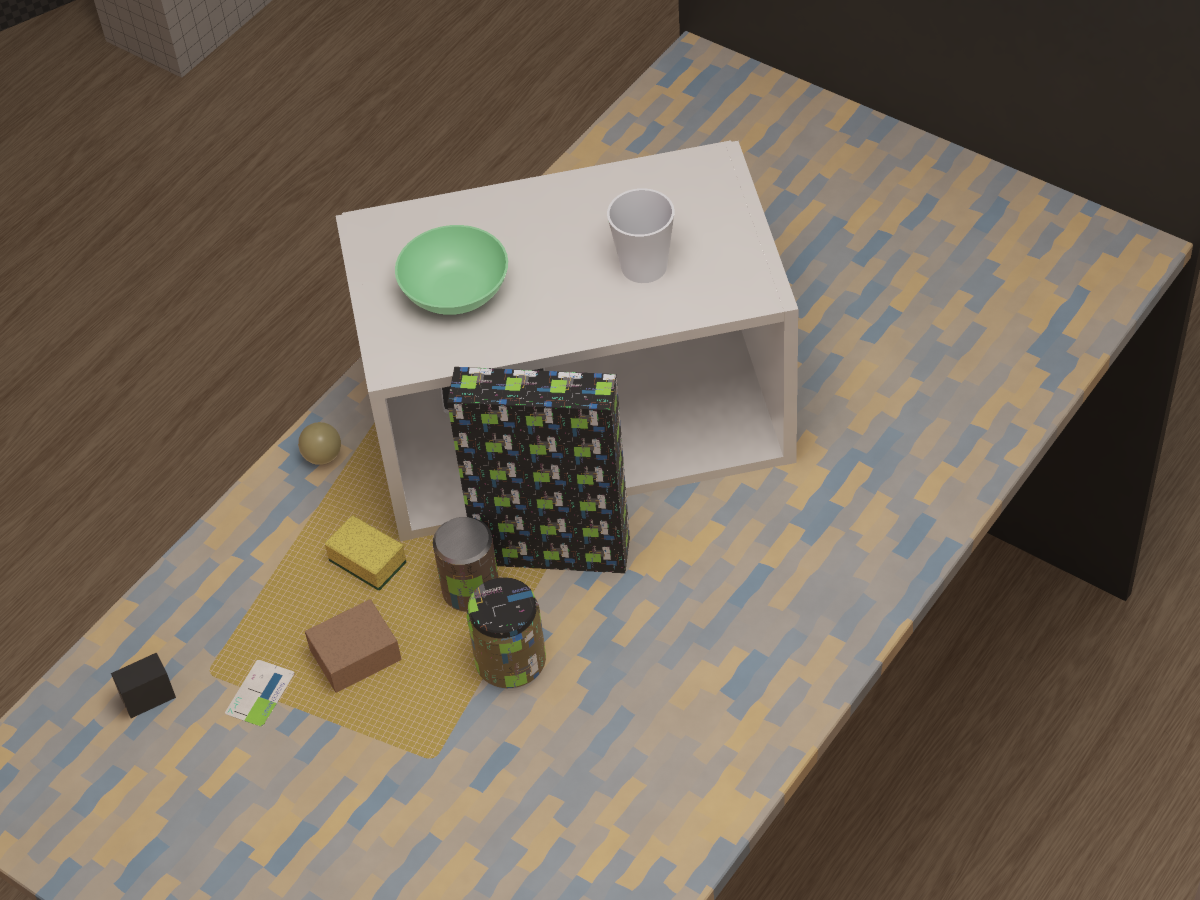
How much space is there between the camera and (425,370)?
8.985 ft

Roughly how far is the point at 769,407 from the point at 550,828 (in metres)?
0.67

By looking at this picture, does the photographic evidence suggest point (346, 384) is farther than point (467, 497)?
Yes

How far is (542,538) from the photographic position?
2861 mm

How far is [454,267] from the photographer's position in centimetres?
283.7

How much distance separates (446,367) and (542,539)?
0.27 m

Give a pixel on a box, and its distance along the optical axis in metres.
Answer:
[543, 465], 2.744 metres

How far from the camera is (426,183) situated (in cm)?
461.3

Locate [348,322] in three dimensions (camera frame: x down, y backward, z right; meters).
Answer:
(-0.246, -4.384, -0.485)

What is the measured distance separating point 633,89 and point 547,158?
3.858 ft

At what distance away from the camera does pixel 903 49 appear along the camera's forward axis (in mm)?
3288

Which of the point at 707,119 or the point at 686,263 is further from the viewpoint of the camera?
the point at 707,119

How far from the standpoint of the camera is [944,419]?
119.27 inches

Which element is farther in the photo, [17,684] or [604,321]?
[17,684]

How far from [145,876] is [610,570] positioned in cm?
68.8

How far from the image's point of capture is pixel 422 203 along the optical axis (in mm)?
2919

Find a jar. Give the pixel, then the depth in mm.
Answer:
(506, 633), 2710 mm

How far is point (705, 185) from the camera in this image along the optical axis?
2909 mm

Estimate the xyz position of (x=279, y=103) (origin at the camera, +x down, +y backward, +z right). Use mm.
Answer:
(-731, -4791, -676)
